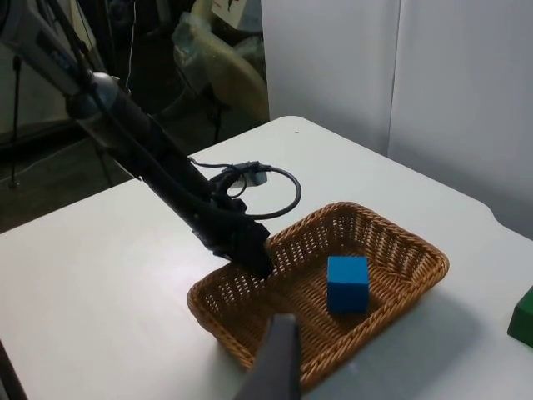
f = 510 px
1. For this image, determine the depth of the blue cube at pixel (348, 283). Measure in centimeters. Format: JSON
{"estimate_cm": 61.9}
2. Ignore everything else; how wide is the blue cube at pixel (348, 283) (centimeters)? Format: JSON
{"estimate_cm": 5.0}
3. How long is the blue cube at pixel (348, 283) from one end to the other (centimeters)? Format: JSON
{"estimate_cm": 7.2}
